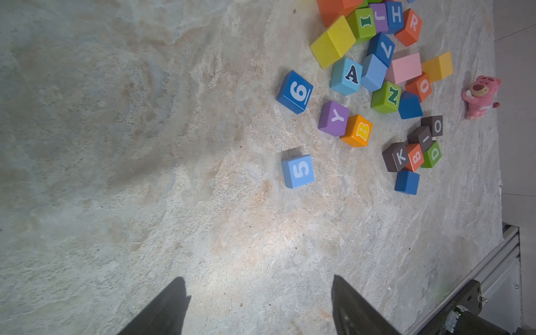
Which half of the photo would a careless crop have to discard to lose the plain pink block at [404, 69], right or left?
right

Which horizontal direction in the image must a gripper holding the plain pink block at [404, 69] go to deliver it to the cube at [298, 173], right or left?
left

